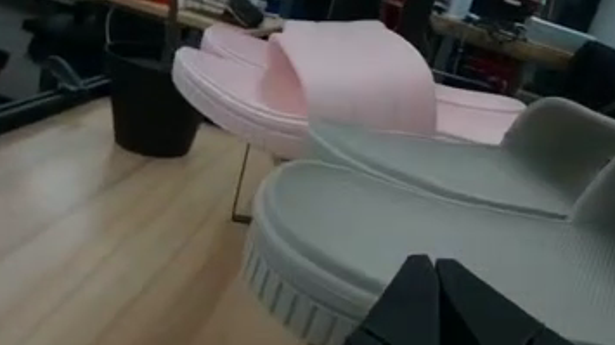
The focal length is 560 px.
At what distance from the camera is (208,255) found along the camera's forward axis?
0.477m

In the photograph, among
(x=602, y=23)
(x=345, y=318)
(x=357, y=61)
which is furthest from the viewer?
(x=602, y=23)

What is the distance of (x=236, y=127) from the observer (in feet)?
0.946

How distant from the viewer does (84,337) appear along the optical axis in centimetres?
35.8

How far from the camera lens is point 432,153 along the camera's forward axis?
254 mm

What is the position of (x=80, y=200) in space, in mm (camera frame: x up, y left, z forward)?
(-25, 194, 516)

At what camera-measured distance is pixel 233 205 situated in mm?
574

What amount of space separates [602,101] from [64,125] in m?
2.030

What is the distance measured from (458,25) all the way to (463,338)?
2.536 meters

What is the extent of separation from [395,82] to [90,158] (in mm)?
398

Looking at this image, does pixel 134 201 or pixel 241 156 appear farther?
pixel 241 156

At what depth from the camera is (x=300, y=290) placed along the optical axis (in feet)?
0.478

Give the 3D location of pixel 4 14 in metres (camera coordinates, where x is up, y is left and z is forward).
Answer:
(0.843, 1.610, 3.276)

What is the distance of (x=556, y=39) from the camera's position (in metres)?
2.430

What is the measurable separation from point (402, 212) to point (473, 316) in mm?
121

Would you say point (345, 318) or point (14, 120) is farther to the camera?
point (14, 120)

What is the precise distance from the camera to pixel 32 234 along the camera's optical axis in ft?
1.480

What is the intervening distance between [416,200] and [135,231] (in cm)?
33.3

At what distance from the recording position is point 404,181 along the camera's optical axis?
8.82 inches

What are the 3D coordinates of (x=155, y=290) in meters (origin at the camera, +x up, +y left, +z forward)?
(-0.085, 0.108, 0.418)

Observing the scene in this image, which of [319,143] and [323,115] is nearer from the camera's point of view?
[319,143]

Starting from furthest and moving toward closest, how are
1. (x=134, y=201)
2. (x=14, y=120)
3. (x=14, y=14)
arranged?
(x=14, y=14) > (x=14, y=120) > (x=134, y=201)

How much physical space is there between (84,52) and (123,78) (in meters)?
2.380
